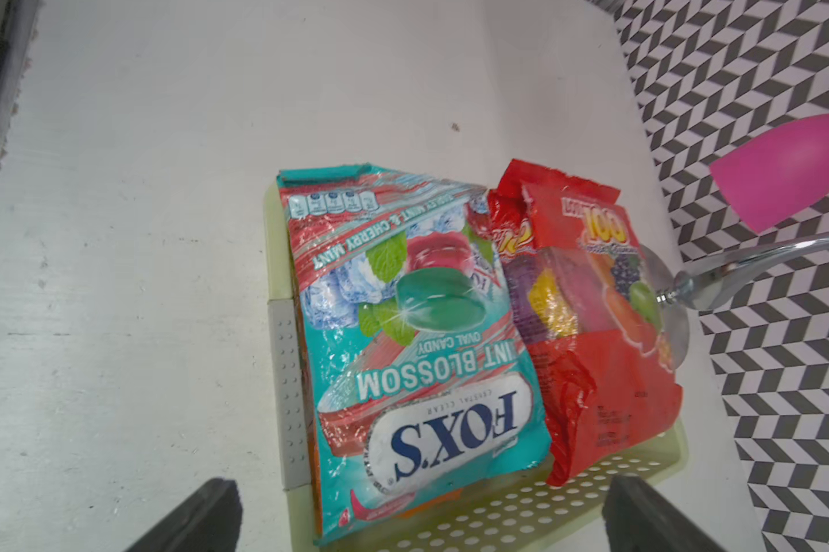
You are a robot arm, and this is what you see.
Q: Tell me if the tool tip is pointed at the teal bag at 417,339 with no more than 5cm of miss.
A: Yes
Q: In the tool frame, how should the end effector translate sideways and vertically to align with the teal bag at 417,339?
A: Right 0.9cm; down 2.6cm
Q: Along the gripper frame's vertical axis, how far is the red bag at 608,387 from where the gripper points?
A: Down 7.2cm
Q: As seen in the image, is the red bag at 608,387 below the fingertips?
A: No
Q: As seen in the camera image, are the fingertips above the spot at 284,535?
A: Yes
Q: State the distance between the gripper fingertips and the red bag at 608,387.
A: 18.3cm
